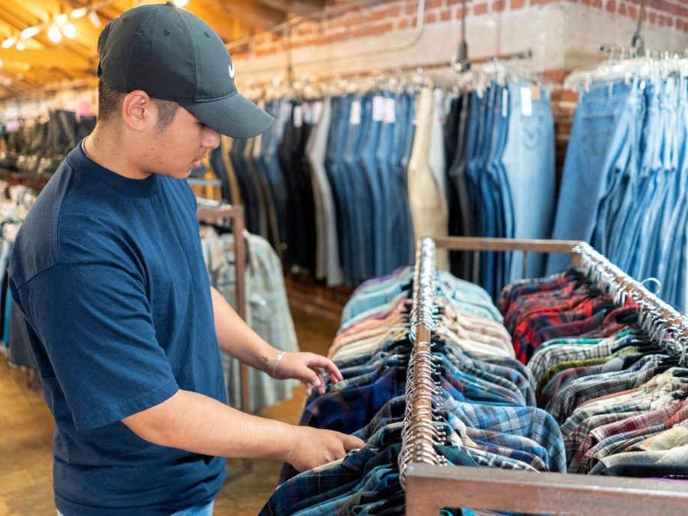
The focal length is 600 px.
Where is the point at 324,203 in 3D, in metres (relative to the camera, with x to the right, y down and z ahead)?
(-0.14, -0.38, 4.10)

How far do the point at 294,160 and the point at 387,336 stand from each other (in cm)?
289

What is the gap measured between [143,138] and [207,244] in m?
1.65

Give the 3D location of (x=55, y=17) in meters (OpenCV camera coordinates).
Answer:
(-1.33, -1.11, 2.74)

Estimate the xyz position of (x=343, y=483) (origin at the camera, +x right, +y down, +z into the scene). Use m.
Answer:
(0.00, 0.40, 1.06)

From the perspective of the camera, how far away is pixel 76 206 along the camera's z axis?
3.37 ft

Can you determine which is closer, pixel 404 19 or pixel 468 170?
pixel 468 170

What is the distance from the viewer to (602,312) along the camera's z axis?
1.64m

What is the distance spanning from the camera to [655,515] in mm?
714

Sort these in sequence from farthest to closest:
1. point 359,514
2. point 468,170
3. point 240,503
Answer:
point 468,170, point 240,503, point 359,514

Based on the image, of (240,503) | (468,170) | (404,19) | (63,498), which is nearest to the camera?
(63,498)

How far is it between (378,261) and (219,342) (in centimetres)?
236

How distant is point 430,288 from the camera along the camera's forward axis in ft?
5.23

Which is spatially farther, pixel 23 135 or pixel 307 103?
pixel 307 103

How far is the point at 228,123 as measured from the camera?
1.09 meters

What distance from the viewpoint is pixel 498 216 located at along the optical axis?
3.11 meters

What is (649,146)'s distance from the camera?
8.82 ft

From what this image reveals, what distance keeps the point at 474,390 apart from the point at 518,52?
2594 mm

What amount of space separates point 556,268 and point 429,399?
2.16 metres

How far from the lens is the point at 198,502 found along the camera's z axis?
4.23 ft

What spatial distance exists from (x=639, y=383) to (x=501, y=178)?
189cm

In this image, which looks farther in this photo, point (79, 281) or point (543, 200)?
point (543, 200)

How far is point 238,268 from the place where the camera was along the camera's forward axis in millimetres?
2639
